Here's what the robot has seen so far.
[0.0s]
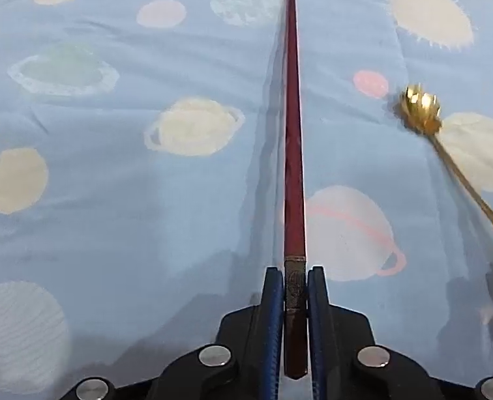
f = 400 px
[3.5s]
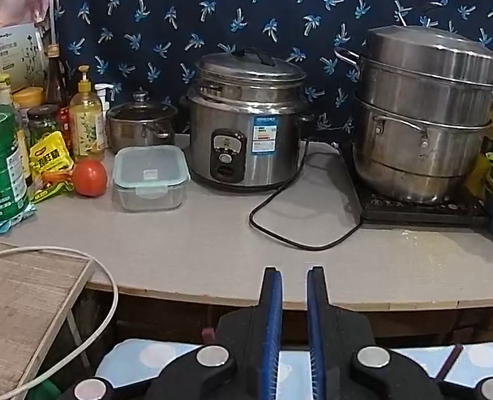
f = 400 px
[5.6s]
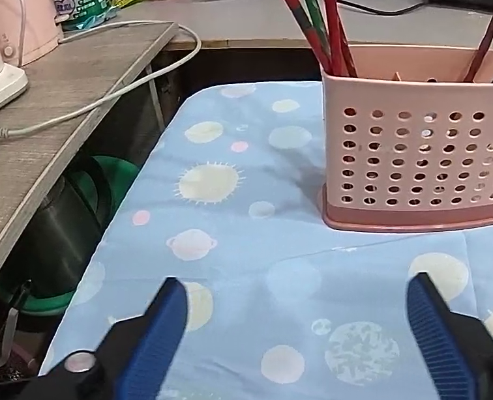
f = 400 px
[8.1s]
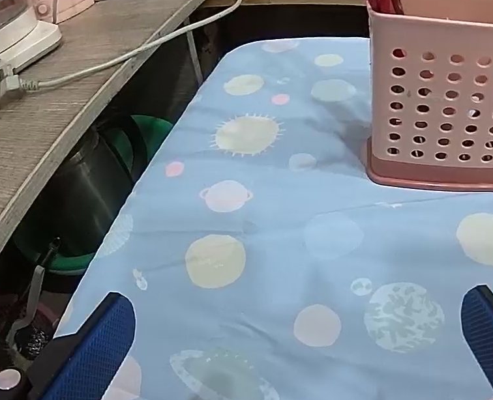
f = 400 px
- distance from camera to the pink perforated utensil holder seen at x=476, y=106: 23.7 cm.
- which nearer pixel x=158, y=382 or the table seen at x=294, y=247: Pixel x=158, y=382.
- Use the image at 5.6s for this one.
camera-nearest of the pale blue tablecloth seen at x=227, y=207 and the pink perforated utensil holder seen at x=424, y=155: The pink perforated utensil holder.
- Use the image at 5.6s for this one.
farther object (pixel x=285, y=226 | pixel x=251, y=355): Pixel x=285, y=226.
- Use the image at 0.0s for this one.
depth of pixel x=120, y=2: 22.2 cm.
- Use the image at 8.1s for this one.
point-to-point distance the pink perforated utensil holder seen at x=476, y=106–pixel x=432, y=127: 3.7 cm.
